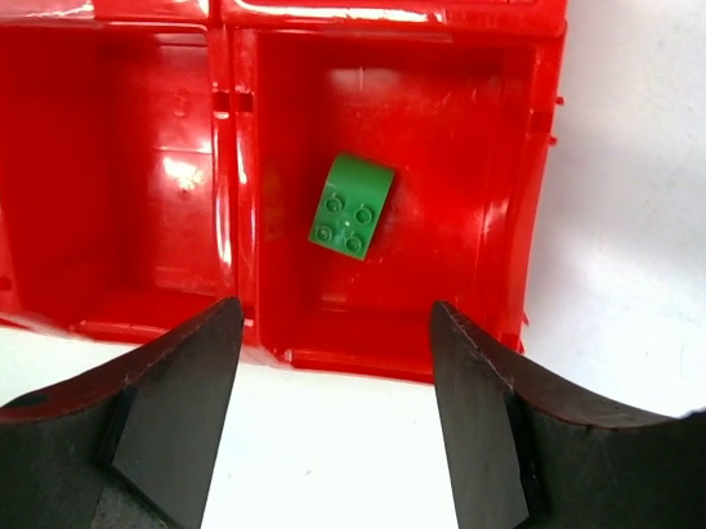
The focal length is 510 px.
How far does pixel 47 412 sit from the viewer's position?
0.069 metres

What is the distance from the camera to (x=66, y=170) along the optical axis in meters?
0.256

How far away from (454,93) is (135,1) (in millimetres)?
145

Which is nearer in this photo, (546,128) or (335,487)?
(546,128)

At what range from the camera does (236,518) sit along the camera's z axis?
14.49 inches

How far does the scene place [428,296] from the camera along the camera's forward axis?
0.284 meters

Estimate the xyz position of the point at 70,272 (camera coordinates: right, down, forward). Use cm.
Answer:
(-15.2, 0.4, 26.9)

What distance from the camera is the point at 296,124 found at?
0.233m

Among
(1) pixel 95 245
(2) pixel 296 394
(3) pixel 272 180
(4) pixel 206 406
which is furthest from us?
(2) pixel 296 394

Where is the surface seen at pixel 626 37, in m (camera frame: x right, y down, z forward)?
(0.127, -0.105, 0.230)

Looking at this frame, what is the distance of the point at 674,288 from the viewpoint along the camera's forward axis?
264mm

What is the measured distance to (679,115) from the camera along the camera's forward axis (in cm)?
23.7

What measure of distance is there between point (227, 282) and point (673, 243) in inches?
8.75

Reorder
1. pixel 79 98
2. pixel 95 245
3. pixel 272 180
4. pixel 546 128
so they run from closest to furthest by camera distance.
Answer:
pixel 546 128, pixel 272 180, pixel 79 98, pixel 95 245

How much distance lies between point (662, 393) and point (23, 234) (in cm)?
34.4

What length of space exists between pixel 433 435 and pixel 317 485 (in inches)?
3.56

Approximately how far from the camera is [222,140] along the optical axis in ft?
0.639

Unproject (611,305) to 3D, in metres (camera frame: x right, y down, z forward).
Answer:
(0.139, 0.022, 0.273)

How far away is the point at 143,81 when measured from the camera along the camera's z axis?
0.269 m

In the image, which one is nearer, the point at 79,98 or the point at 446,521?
the point at 79,98

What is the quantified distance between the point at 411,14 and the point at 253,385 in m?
0.243

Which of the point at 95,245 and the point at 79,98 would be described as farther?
the point at 95,245

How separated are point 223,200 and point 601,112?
0.602 ft
